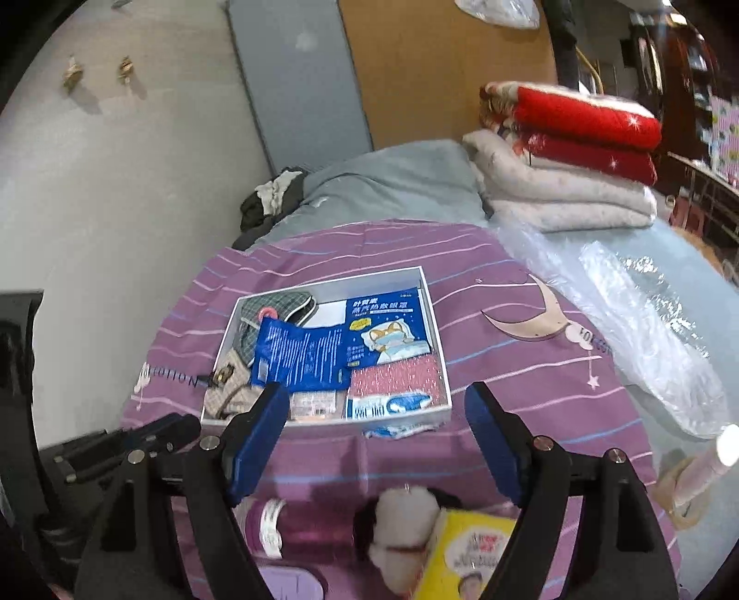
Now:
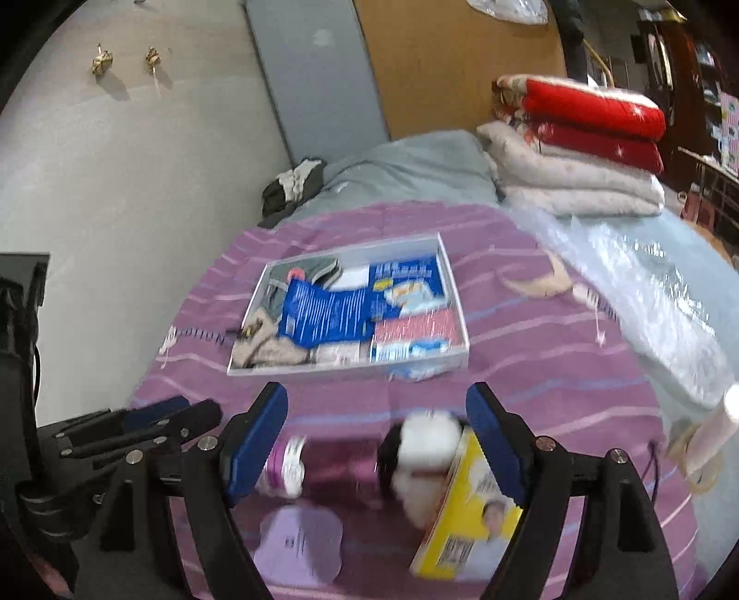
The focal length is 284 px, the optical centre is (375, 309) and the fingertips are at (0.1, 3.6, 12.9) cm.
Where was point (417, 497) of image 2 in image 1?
[394, 569]
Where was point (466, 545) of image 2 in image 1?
out of view
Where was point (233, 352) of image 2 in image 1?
[205, 401]
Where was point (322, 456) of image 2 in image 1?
[299, 520]
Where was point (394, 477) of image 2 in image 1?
[371, 549]
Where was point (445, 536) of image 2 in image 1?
out of view
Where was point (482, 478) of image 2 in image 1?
[460, 554]
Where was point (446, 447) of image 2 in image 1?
[423, 525]
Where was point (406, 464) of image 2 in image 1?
[381, 539]
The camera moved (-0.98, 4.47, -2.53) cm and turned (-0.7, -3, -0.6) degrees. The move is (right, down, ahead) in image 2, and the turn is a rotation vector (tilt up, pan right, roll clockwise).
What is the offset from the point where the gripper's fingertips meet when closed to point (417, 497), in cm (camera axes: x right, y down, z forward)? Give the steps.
Match in image 1: (394, 569)
Lens distortion: too large to triangulate
Depth ≈ 15.1 cm
Right of the camera ≈ 2.6 cm
Down from the camera ≈ 12.0 cm
Offset = (right, down, depth) − fingertips = (2.6, 12.0, 15.1) − (0.1, 3.6, 12.9) = (2.5, 8.4, 2.2) cm
Would the fingertips close on that exact spot? no
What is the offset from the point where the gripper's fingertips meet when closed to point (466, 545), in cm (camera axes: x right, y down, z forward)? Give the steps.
Match in image 1: out of view, so can't triangulate
Depth ≈ 11.7 cm
Right of the camera ≈ 5.3 cm
Down from the camera ≈ 13.8 cm
Offset = (right, down, depth) − fingertips = (5.3, 13.8, 11.7) − (0.1, 3.6, 12.9) = (5.2, 10.2, -1.2) cm
Would the fingertips close on that exact spot? no
